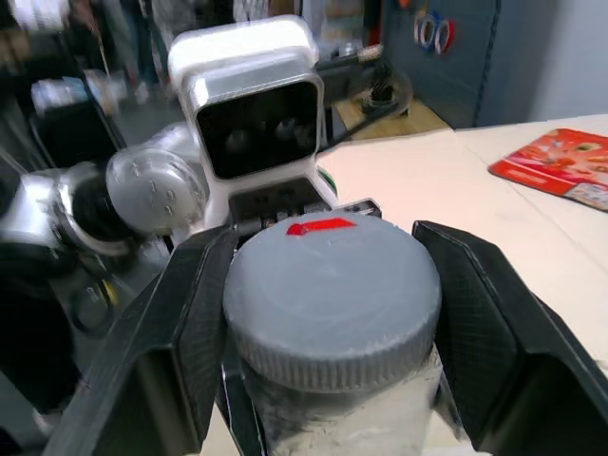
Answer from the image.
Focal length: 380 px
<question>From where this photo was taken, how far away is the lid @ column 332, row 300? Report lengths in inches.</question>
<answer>Roughly 2.9 in from the viewpoint.</answer>
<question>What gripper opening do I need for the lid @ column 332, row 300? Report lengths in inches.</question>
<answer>Approximately 1.7 in.</answer>
